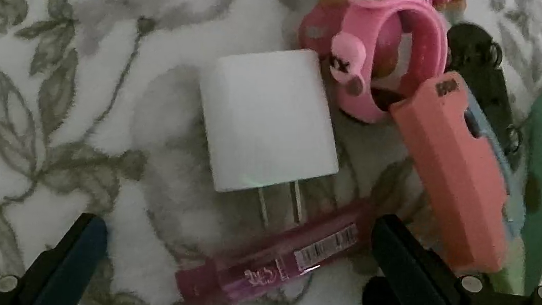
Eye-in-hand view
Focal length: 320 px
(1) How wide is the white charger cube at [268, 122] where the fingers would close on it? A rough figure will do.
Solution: approximately 0.04 m
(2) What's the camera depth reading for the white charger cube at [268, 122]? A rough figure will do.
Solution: approximately 0.10 m
